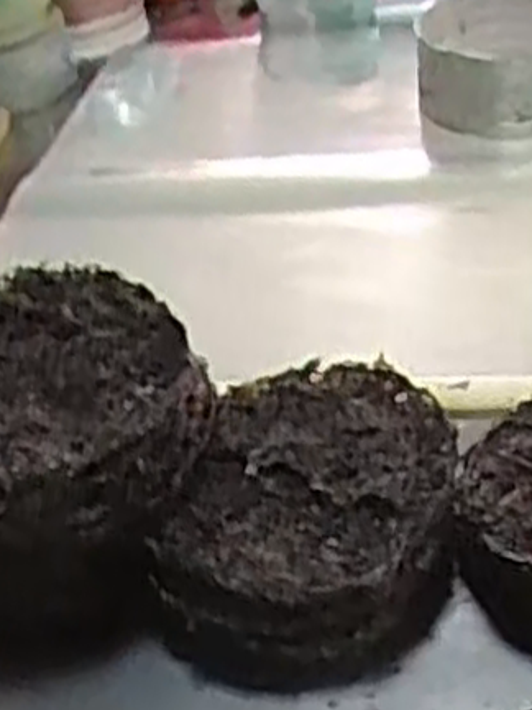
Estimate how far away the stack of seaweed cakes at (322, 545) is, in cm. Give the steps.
Opposite edges: (310, 361), (310, 689)
Real span ~ 21.3 cm
Apparent span = 689 - 361 = 328 px
Focal length ~ 1240 px
Distance from the camera = focal length * real span / apparent span = 1240 * 21.3 / 328 = 80.5 cm
